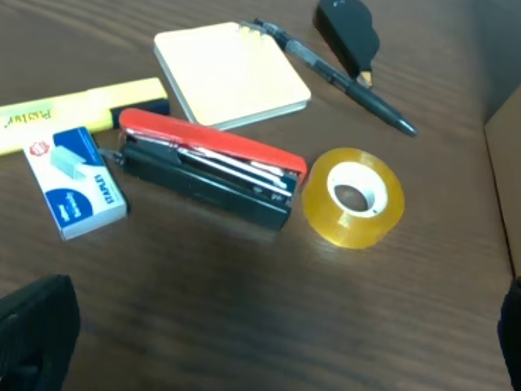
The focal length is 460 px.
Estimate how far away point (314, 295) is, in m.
0.229
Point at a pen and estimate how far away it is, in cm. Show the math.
Pixel: (362, 95)
Opposite edges: (254, 19), (416, 134)
Size in the image = √((416 − 254)² + (134 − 19)²) = 199 px
True size ≈ 14.5 cm
Depth = focal length × true size ÷ size in the image = 460 × 14.5 ÷ 199 = 33.5 cm
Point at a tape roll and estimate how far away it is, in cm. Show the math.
Pixel: (354, 228)
Opposite edges: (316, 162), (386, 233)
Size in the image = √((386 − 316)² + (233 − 162)²) = 100 px
True size ≈ 5.4 cm
Depth = focal length × true size ÷ size in the image = 460 × 5.4 ÷ 100 = 24.8 cm
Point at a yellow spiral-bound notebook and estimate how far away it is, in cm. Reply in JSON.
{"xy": [236, 84], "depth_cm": 29.2}
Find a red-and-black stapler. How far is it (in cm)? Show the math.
Pixel: (223, 169)
Opposite edges: (123, 130), (293, 195)
Size in the image = √((293 − 123)² + (195 − 130)²) = 182 px
True size ≈ 9.4 cm
Depth = focal length × true size ÷ size in the image = 460 × 9.4 ÷ 182 = 23.8 cm
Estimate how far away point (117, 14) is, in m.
0.321
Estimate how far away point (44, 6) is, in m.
0.306
